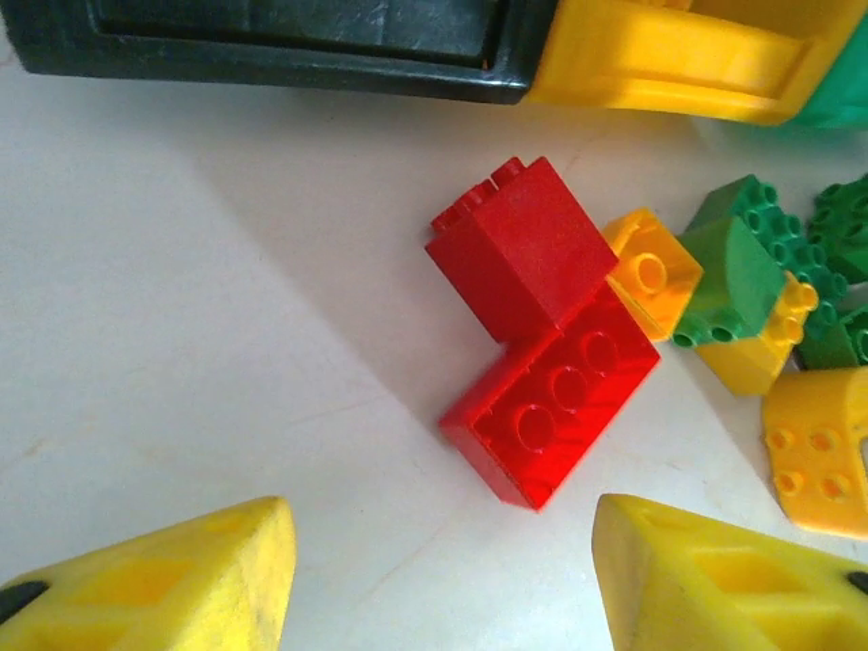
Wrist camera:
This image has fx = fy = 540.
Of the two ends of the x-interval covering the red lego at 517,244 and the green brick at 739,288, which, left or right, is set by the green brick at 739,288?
right
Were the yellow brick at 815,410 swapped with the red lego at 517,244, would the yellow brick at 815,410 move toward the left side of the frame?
yes
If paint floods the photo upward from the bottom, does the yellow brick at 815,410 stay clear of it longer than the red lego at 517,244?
no
